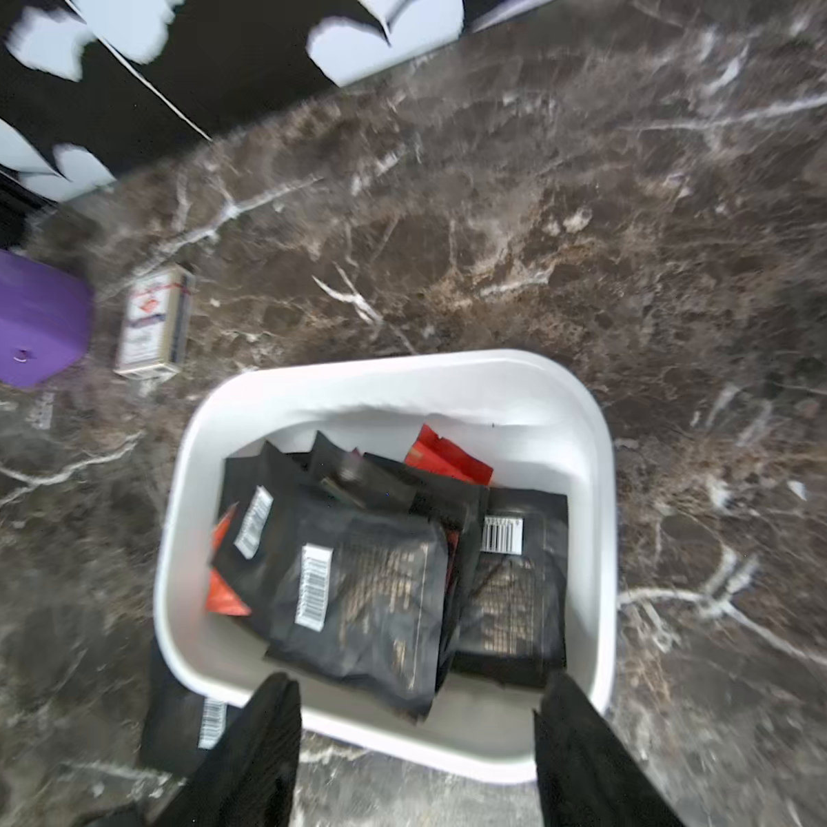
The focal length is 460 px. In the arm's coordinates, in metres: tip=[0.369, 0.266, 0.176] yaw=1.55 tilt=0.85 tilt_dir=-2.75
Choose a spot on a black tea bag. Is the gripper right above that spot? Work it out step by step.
Black tea bag: pixel (511, 624)
Going straight down, the gripper lands at: (539, 621)
Gap right in the image ≈ -0.014 m
Gap up in the image ≈ -0.001 m
Image right, in the arm's axes = (cos(yaw), sin(yaw)) = (cos(1.55), sin(1.55)) = (0.021, 1.000)
Image up, in the arm's axes = (-sin(yaw), cos(yaw)) = (-1.000, 0.021)
Move = gap right × image right + gap up × image up = -0.014 × (0.021, 1.000) + (-0.001) × (-1.000, 0.021) = (0.001, -0.014) m
Goal = tip + move = (0.369, 0.266) + (0.001, -0.014) = (0.370, 0.252) m
Distance to move = √(0.001² + (-0.014)²) = 0.014 m
Lined up (within 0.02 m)? 0.014 < 0.02, so yes
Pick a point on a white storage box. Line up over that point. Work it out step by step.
White storage box: pixel (507, 403)
Going straight down, the gripper lands at: (539, 621)
Gap right in the image ≈ -0.008 m
Gap up in the image ≈ 0.103 m
Image right, in the arm's axes = (cos(yaw), sin(yaw)) = (cos(1.55), sin(1.55)) = (0.021, 1.000)
Image up, in the arm's axes = (-sin(yaw), cos(yaw)) = (-1.000, 0.021)
Move = gap right × image right + gap up × image up = -0.008 × (0.021, 1.000) + 0.103 × (-1.000, 0.021) = (-0.103, -0.006) m
Goal = tip + move = (0.369, 0.266) + (-0.103, -0.006) = (0.266, 0.260) m
Distance to move = √((-0.103)² + (-0.006)²) = 0.103 m
Lined up already (within 0.02 m)? 0.103 ≥ 0.02, so no
